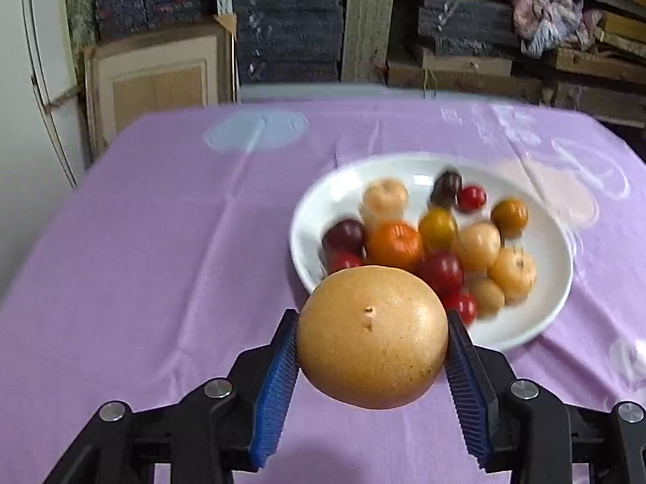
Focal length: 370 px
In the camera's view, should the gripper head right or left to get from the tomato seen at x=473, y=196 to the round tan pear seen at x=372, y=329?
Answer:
left
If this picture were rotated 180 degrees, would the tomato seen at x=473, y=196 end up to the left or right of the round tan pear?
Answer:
left
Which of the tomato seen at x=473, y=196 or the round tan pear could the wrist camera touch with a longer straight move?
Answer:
the tomato
